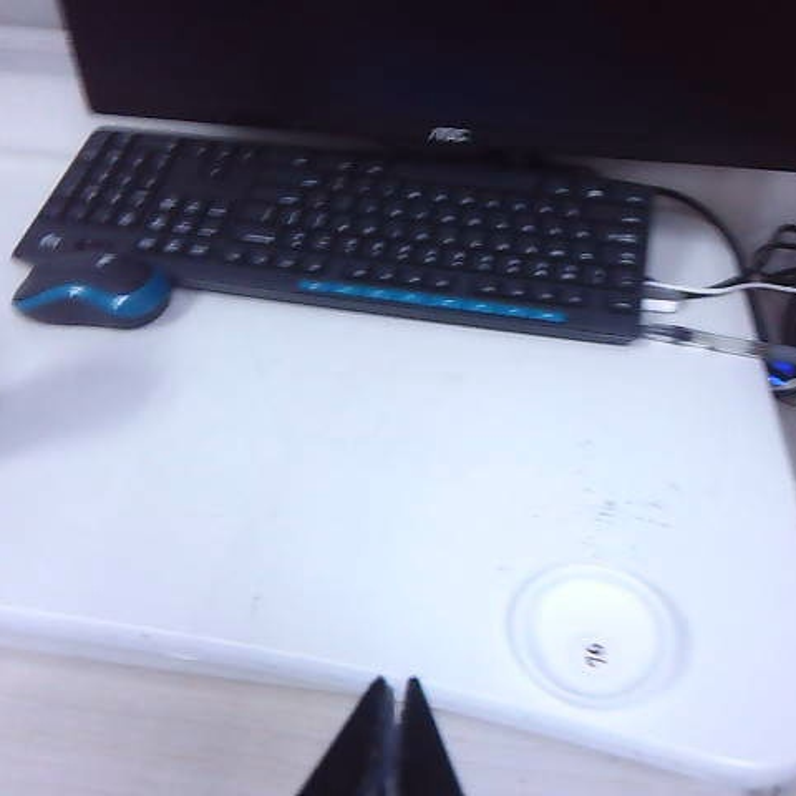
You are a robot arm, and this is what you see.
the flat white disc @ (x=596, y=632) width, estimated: 7.6 cm
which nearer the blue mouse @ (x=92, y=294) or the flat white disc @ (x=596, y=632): the flat white disc
